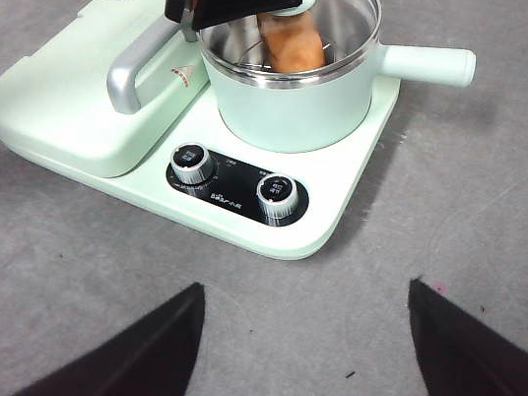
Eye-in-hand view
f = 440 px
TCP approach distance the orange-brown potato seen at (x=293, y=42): 29 cm.
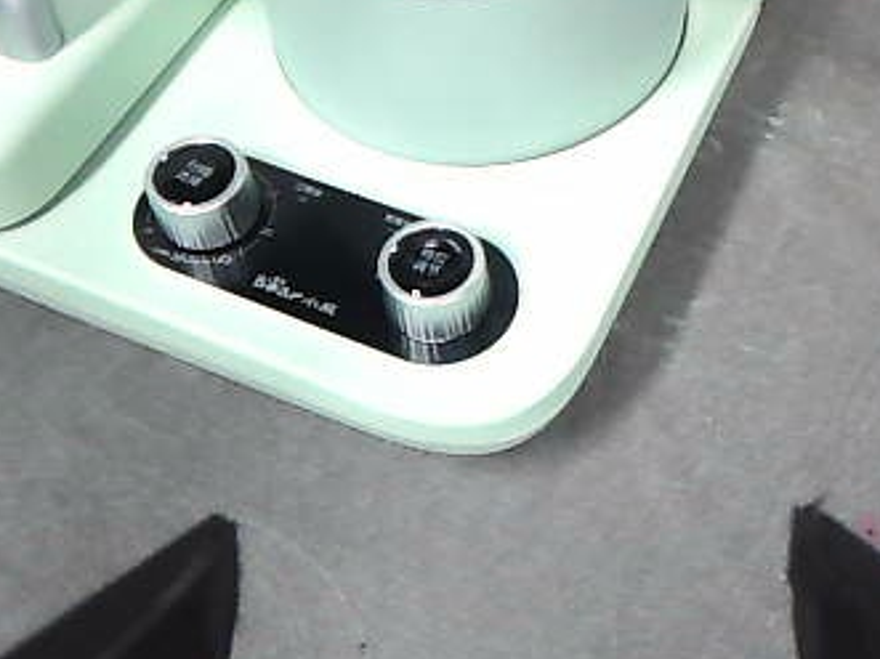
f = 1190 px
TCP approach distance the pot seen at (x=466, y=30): 25 cm.
